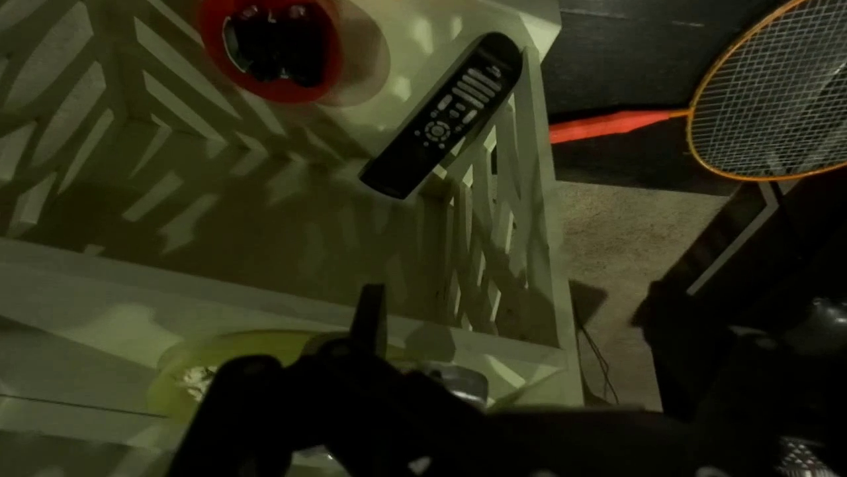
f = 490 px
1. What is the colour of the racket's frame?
Orange
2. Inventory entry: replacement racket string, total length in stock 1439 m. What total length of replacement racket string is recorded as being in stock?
The recorded total length in stock is 1439 m.
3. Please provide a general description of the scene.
The dimly lit scene shows a pale structure with slatted sides, holding a black remote control and a round red container with dark contents. A racket with a strung head lies to the right on a dark surface. Dark parts of the gripper obscure much of the lower portion of the view.
4. Give your best guess for how wide the black remote at x=443, y=119 is.
0.053 m
5. What's the straight distance from the black remote at x=443, y=119 over to the red bowl at x=265, y=87?
0.171 m
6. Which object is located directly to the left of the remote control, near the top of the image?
A round red container
